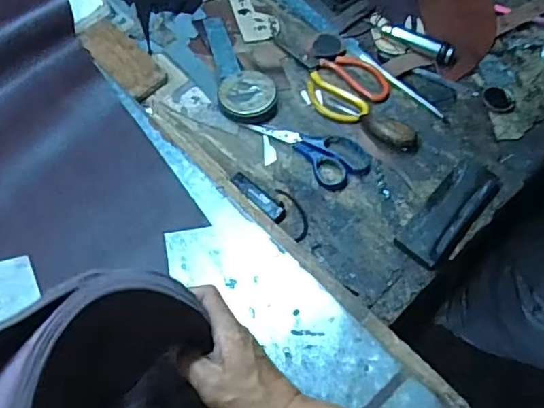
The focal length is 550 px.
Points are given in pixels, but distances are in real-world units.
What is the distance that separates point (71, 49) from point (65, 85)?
0.06 metres

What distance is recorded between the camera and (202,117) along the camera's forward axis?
2.351ft

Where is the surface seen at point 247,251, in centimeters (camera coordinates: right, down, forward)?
(-2.6, 5.2, 59.6)

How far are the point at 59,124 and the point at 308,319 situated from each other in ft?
1.31

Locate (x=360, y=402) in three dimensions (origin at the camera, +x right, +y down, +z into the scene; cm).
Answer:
(8.2, 18.5, 50.7)

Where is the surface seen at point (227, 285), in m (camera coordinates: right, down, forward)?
(-0.047, 0.087, 0.579)

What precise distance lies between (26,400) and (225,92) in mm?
492

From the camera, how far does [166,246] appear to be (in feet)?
1.98

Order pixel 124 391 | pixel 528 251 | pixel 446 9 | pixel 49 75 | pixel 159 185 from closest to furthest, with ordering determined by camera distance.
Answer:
pixel 124 391
pixel 159 185
pixel 49 75
pixel 446 9
pixel 528 251

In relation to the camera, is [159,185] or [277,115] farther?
[277,115]

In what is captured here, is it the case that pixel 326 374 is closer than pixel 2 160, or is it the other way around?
pixel 326 374

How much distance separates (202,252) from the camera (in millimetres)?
601

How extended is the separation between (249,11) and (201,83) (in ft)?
0.49

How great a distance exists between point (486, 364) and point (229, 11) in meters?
1.10

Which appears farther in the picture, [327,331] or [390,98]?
[390,98]

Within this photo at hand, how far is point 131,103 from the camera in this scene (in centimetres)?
70.2

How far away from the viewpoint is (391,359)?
1.717 feet

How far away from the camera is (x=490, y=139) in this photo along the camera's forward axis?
0.70 meters

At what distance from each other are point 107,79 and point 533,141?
0.56 m

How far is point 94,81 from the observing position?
2.334 ft

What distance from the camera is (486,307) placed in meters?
1.32

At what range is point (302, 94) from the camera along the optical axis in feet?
2.38

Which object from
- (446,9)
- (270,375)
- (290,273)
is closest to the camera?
(270,375)
